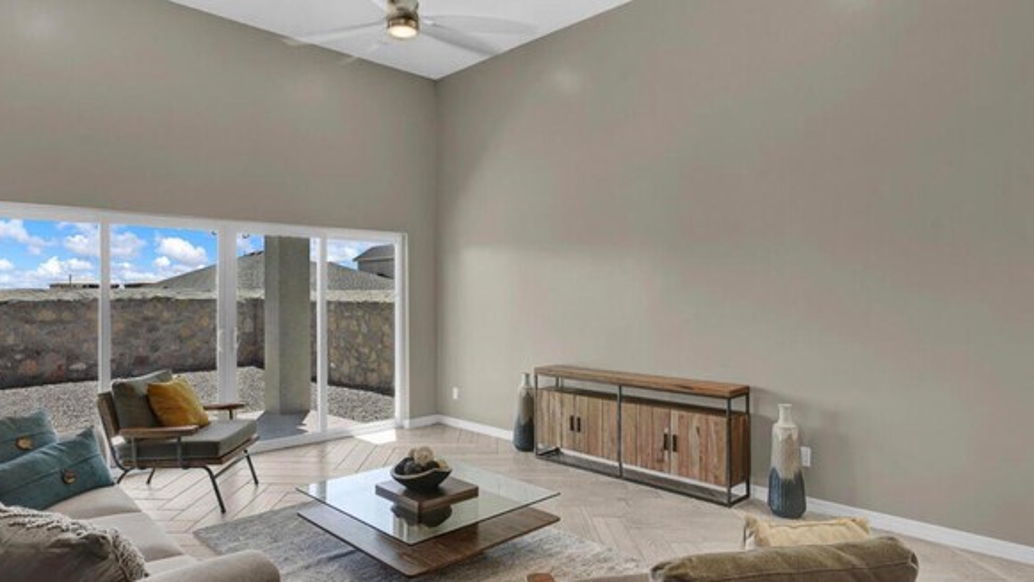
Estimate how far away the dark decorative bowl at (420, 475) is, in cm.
300.4
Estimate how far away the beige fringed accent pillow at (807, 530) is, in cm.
152.1
